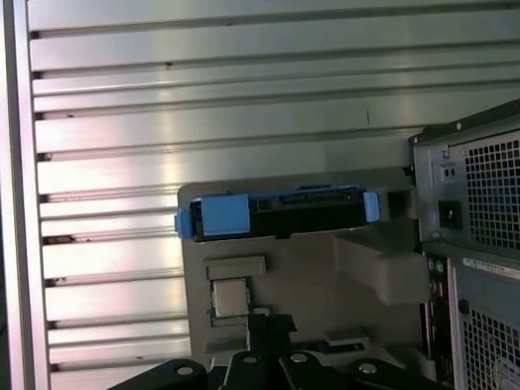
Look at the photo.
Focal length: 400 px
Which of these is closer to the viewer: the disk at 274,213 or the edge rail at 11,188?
The disk, I think.
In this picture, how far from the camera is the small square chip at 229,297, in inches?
That's 14.0 in.
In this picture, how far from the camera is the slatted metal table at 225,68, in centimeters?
Depth: 38.4 cm.
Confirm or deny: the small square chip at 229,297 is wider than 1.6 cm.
yes
